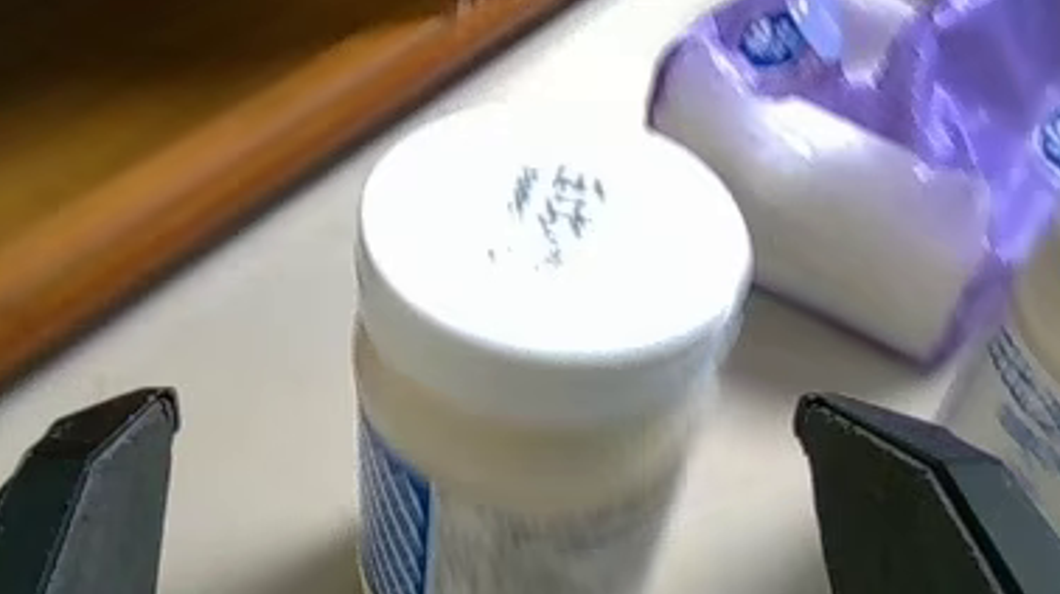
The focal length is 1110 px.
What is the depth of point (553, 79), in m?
0.316
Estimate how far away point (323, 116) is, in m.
0.280
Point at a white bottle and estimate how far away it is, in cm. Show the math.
Position in the image: (551, 259)
Endpoints: (360, 403), (708, 403)
Size in pixels = 708 − 360 = 348 px
Physical size ≈ 5.1 cm
Distance = focal length × physical size / size in pixels = 1110 × 5.1 / 348 = 16.3 cm
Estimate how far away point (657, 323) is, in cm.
14.5
